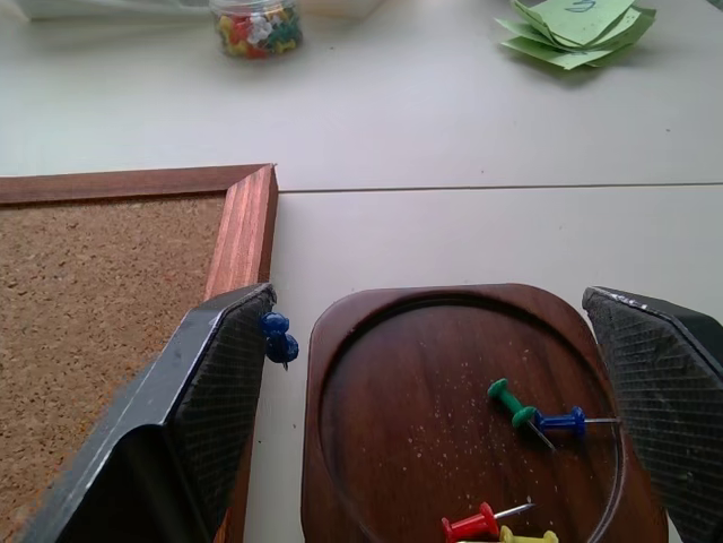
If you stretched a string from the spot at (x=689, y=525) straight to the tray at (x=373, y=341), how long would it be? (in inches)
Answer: 4.0 inches
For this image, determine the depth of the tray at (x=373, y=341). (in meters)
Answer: 0.158 meters
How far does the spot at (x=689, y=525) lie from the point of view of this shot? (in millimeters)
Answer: 69 millimeters
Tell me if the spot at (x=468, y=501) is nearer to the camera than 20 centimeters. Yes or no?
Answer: yes
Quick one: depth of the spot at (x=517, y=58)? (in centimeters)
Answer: 31.0 centimeters
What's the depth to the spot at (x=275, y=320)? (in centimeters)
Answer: 9.9 centimeters
